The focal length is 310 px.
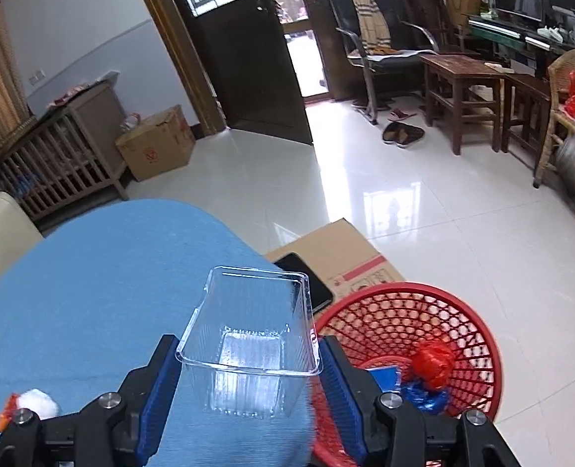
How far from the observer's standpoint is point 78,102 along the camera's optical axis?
1507mm

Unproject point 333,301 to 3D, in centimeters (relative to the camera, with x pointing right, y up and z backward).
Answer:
(7.9, -11.5, -51.0)

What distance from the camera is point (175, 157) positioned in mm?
2049

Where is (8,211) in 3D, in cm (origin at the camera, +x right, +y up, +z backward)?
(-90.6, 10.5, -69.1)

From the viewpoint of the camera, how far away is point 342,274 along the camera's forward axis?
0.548 m

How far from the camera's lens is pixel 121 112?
6.717ft

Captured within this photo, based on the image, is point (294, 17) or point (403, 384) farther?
point (294, 17)

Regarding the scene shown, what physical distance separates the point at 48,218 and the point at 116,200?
0.722 m

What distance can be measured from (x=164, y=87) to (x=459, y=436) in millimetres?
2559

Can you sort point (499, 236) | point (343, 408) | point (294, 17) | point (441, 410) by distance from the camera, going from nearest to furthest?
point (343, 408)
point (441, 410)
point (499, 236)
point (294, 17)

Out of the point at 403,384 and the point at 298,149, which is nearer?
the point at 403,384

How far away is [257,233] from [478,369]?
3.811 ft

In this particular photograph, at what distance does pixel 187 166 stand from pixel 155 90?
0.742 meters

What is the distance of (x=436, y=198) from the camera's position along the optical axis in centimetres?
126.5

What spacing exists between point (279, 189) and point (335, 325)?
1.280 metres

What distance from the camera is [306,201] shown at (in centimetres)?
146.0

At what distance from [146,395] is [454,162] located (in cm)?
171.4

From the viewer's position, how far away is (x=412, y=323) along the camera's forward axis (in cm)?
37.4

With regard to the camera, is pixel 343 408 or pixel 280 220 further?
pixel 280 220

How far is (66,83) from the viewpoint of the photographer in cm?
183.7

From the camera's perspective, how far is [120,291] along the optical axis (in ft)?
1.266

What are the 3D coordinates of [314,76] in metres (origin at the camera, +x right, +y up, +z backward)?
(0.280, 1.410, -2.494)

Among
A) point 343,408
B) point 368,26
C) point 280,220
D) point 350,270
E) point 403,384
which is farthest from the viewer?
point 368,26
